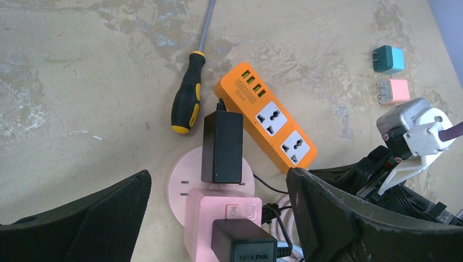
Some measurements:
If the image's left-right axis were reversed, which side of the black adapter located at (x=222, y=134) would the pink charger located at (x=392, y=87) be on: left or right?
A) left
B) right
A
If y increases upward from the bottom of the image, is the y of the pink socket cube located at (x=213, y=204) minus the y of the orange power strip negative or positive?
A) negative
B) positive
A
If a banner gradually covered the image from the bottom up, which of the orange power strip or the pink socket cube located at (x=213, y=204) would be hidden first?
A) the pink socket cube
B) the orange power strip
A
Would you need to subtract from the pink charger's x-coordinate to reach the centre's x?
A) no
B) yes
B
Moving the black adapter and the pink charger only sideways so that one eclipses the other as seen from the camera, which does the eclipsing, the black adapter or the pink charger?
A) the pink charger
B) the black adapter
B
